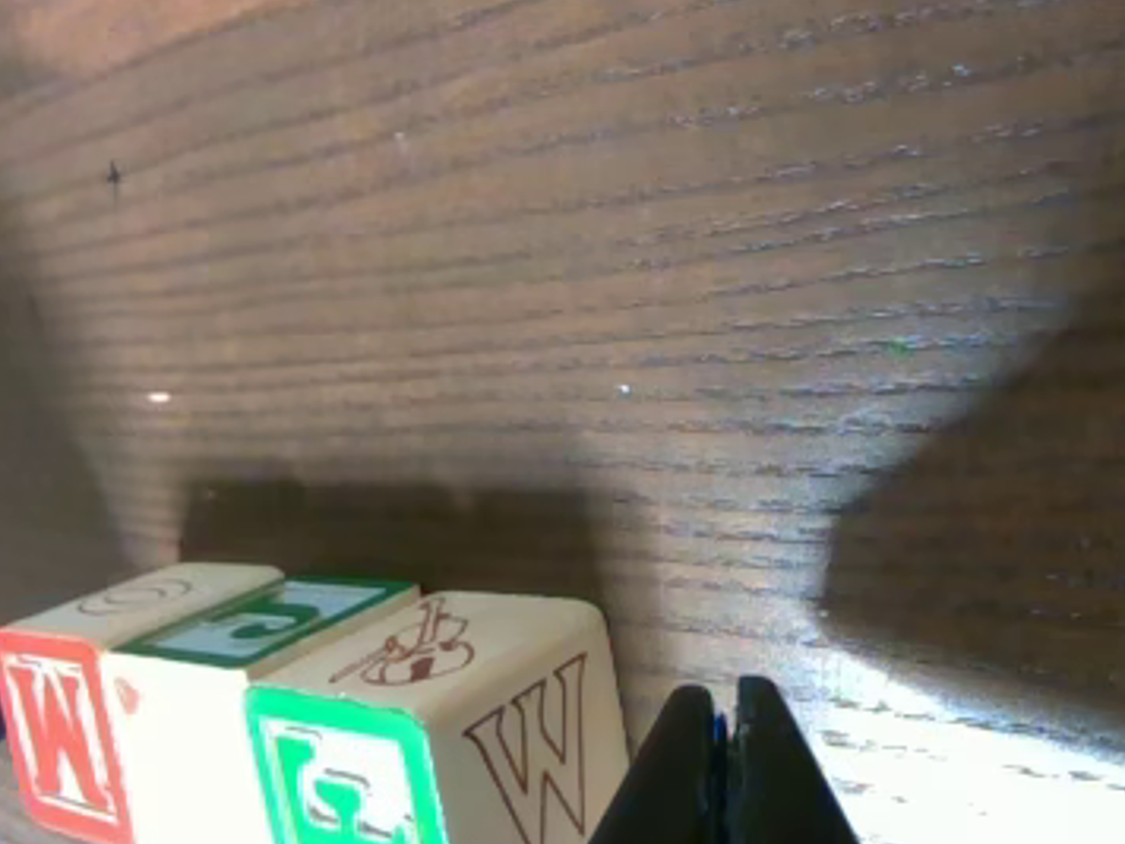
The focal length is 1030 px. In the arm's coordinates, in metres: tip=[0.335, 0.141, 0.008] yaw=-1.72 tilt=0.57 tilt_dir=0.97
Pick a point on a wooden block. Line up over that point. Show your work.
Wooden block: at (52, 649)
Spot straight below the gripper: (794, 686)
Error right in the image ≈ -0.095 m
Error up in the image ≈ -0.007 m, after correcting for the viewing angle (in raw pixels, the point is above the landing spot)
Image right, in the arm's axes = (cos(yaw), sin(yaw)) = (cos(-1.72), sin(-1.72)) = (-0.149, -0.989)
Image up, in the arm's axes = (-sin(yaw), cos(yaw)) = (0.989, -0.149)
Move = error right × image right + error up × image up = -0.095 × (-0.149, -0.989) + (-0.007) × (0.989, -0.149) = (0.007, 0.095) m
Goal = tip + move = (0.335, 0.141) + (0.007, 0.095) = (0.342, 0.236) m
Length of the move = √(0.007² + 0.095²) = 0.095 m
Lined up before moving (within 0.02 m)? 0.095 ≥ 0.02, so no
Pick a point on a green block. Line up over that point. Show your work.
Green block: at (346, 757)
Spot straight below the gripper: (794, 686)
Error right in the image ≈ -0.038 m
Error up in the image ≈ -0.005 m
Image right, in the arm's axes = (cos(yaw), sin(yaw)) = (cos(-1.72), sin(-1.72)) = (-0.149, -0.989)
Image up, in the arm's axes = (-sin(yaw), cos(yaw)) = (0.989, -0.149)
Move = error right × image right + error up × image up = -0.038 × (-0.149, -0.989) + (-0.005) × (0.989, -0.149) = (0.001, 0.038) m
Goal = tip + move = (0.335, 0.141) + (0.001, 0.038) = (0.336, 0.179) m
Length of the move = √(0.001² + 0.038²) = 0.038 m
Lined up before moving (within 0.02 m)? 0.038 ≥ 0.02, so no
